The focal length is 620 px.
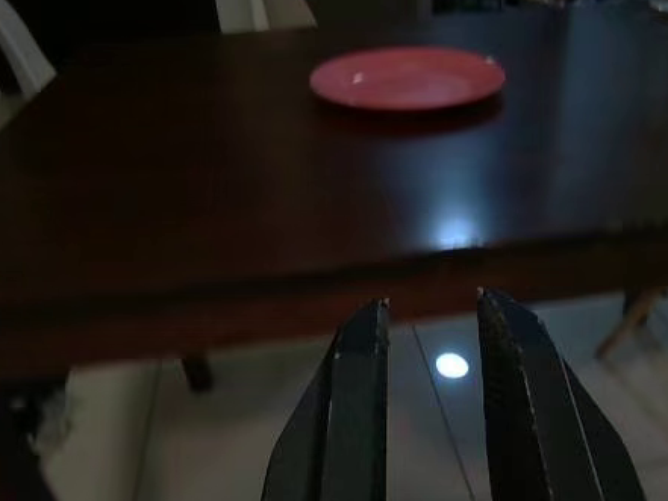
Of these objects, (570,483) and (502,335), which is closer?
(570,483)

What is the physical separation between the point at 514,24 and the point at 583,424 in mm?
880

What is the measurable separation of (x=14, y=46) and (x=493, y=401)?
49.45 inches

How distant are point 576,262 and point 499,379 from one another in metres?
0.331

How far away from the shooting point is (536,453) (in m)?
0.072

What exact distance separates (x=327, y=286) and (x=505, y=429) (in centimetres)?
29.9

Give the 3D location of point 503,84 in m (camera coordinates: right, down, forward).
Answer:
(0.175, -0.172, 0.620)

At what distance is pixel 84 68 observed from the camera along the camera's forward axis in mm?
842

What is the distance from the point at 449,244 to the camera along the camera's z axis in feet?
1.245

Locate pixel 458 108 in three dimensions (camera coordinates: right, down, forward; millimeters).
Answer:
(117, -134, 569)

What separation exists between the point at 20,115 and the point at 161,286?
440mm

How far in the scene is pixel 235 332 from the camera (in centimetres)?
39.7

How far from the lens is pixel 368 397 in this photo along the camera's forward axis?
80mm

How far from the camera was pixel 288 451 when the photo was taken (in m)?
0.078

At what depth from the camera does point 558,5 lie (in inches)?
37.35

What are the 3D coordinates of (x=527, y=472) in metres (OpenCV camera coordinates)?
(0.023, 0.027, 0.073)

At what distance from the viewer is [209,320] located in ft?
1.278

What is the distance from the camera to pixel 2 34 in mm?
1128
